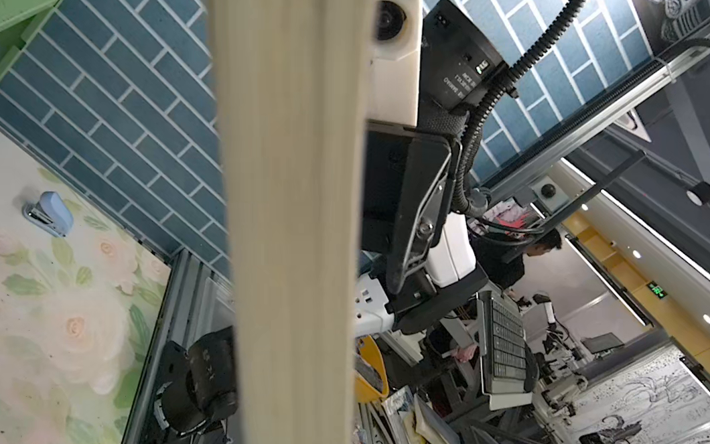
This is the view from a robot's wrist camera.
Operator: Quick sanity check: the spot at pixel (388, 403) more than 58 centimetres out from the camera? Answer in JSON.
Robot: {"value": true}
Operator: Quick sanity check: the spot at pixel (498, 328) more than 30 centimetres out from the camera? Answer in JSON.
Robot: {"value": true}
Operator: Quick sanity check: the spot at pixel (69, 393) more than 30 centimetres out from the camera? Answer in JSON.
Robot: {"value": true}
Operator: Quick sanity check: the small pale blue stapler located at (49, 213) more than 100 centimetres out from the camera? Answer in JSON.
Robot: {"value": false}
Operator: Quick sanity check: the spot at pixel (189, 142) more than 30 centimetres out from the camera? Answer in JSON.
Robot: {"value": true}
